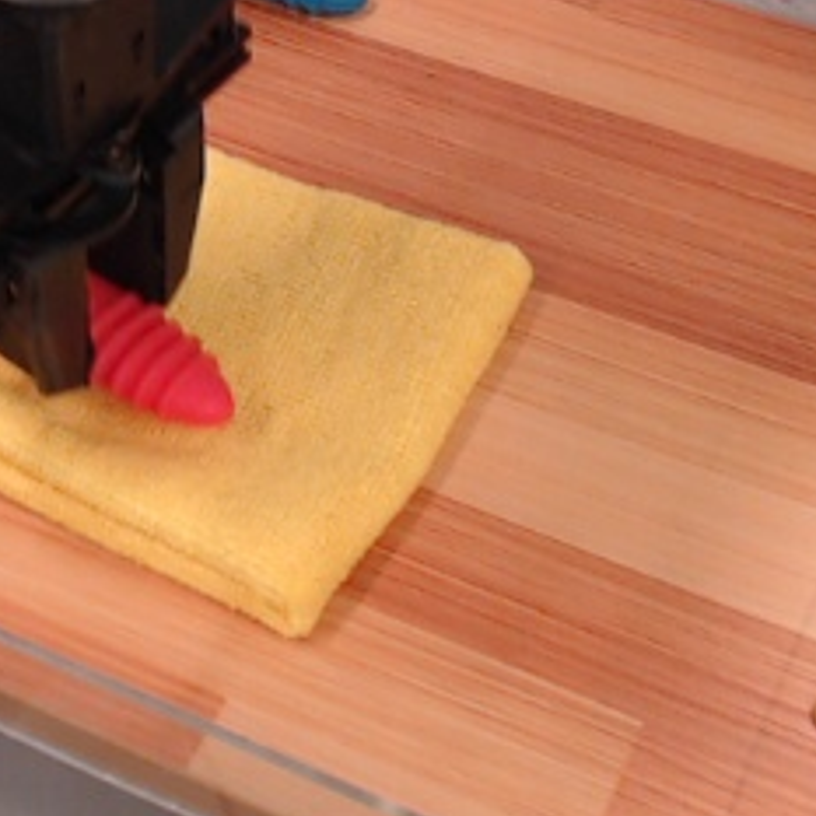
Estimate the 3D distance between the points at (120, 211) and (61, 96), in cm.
6.9
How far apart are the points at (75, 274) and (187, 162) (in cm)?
3.4
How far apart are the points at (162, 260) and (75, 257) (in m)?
0.044
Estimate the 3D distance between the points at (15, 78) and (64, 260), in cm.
3.8
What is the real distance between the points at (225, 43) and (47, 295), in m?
0.069
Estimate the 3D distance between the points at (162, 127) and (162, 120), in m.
0.001
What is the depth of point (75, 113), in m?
0.374
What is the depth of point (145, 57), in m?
0.386
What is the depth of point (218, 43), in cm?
42.7
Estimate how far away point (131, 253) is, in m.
0.442
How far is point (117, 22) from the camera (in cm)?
37.1
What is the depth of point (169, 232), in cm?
42.8
